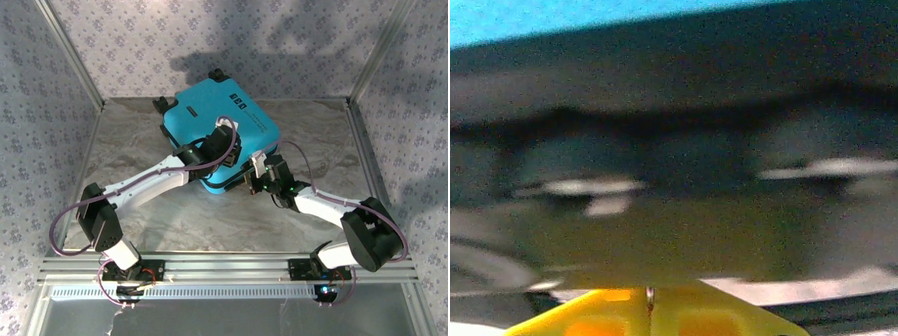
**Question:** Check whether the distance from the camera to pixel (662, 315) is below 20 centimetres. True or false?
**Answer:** true

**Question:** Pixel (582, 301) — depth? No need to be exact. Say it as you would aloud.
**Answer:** eight centimetres

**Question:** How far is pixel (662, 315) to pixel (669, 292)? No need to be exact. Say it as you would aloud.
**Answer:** one centimetre

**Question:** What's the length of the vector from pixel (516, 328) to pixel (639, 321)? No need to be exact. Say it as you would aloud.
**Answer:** two centimetres

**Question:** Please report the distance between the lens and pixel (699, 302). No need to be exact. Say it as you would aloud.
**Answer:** eight centimetres

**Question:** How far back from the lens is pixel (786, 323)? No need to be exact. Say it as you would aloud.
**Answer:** seven centimetres

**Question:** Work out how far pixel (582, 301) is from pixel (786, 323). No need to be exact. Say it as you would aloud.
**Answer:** four centimetres

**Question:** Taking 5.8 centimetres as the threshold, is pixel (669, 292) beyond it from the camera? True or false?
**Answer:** true

